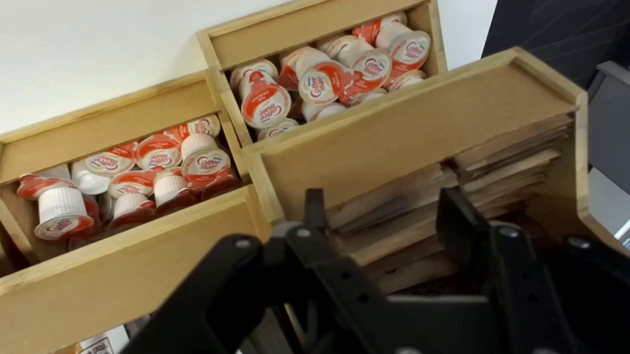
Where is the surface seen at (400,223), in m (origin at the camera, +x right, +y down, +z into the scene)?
(0.044, 0.024, 0.200)

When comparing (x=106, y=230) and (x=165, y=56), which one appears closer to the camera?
(x=165, y=56)

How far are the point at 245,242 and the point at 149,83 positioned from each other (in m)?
0.224

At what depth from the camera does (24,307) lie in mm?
188

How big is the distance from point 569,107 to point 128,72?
277 millimetres

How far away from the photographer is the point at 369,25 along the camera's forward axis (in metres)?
0.280

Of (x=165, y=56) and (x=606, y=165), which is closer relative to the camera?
(x=165, y=56)

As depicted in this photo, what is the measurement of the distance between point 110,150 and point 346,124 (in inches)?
7.03

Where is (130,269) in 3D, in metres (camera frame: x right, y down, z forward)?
(-0.093, 0.047, 0.195)

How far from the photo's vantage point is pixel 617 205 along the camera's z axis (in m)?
2.170

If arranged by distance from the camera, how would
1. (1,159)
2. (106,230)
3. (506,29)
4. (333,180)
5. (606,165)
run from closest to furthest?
1. (333,180)
2. (1,159)
3. (106,230)
4. (506,29)
5. (606,165)

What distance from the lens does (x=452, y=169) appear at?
0.194 m

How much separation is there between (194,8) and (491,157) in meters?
0.214

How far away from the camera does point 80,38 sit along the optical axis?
254 mm

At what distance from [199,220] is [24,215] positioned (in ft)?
0.491

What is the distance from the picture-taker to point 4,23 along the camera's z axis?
233 mm

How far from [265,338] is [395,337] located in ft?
0.544

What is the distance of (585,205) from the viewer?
213mm

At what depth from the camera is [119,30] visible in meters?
0.260

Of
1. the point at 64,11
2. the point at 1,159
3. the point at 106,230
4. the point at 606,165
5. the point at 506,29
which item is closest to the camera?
the point at 64,11

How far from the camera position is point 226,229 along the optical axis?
20.4 centimetres

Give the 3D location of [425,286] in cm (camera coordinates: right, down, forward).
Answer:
(6.3, 6.2, 22.2)

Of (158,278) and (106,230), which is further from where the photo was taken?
(106,230)
